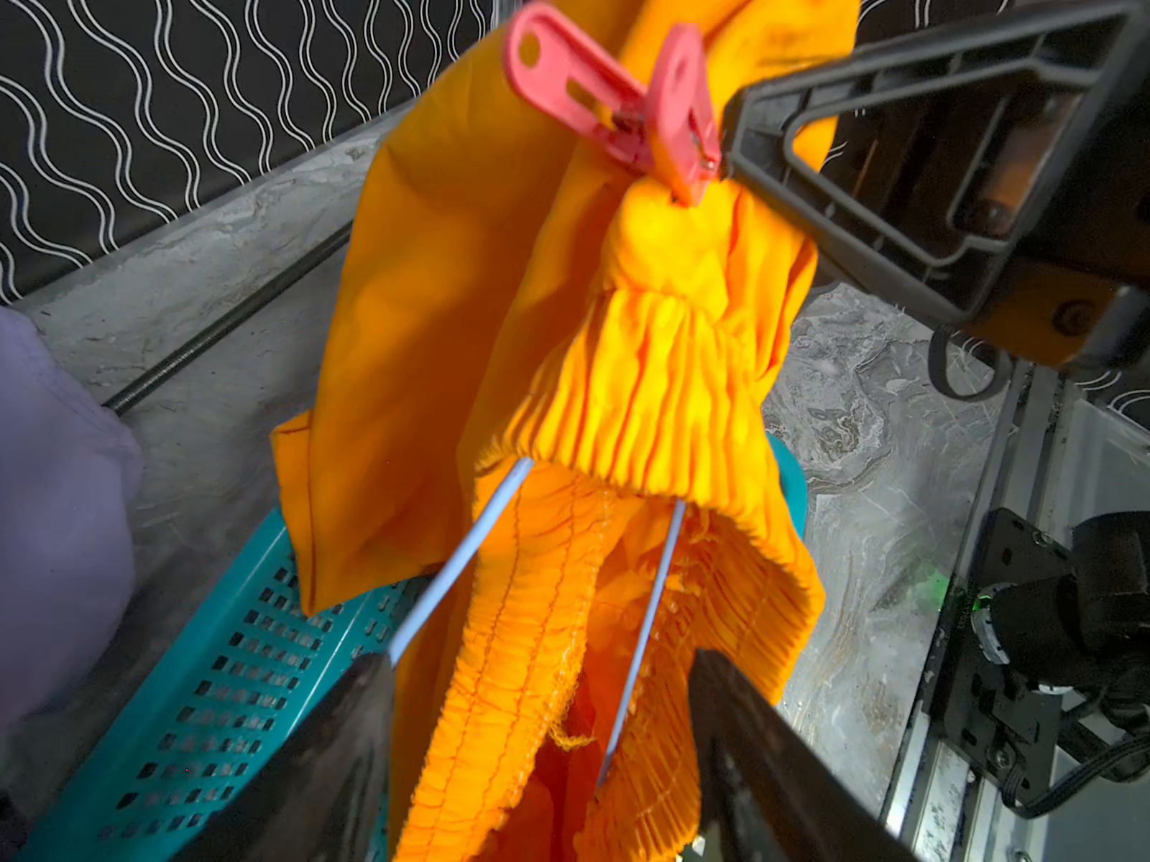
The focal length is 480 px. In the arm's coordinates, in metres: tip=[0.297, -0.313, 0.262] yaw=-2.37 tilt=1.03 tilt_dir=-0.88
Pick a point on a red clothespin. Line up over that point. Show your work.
Red clothespin: at (665, 136)
Going straight down, the gripper lands at: (498, 716)
Offset right in the picture: about 0.012 m
Offset up in the picture: about 0.074 m
Picture right, in the arm's axes = (cos(yaw), sin(yaw)) = (cos(-2.37), sin(-2.37)) = (-0.717, -0.697)
Picture up, in the arm's axes = (-sin(yaw), cos(yaw)) = (0.697, -0.717)
Move = offset right * picture right + offset up * picture up = 0.012 * (-0.717, -0.697) + 0.074 * (0.697, -0.717) = (0.043, -0.061) m
Target = tip + move = (0.297, -0.313) + (0.043, -0.061) = (0.340, -0.374) m
Length of the move = sqrt(0.043^2 + (-0.061)^2) = 0.075 m
Lined up to begin with (within 0.02 m)? 0.075 >= 0.02, so no
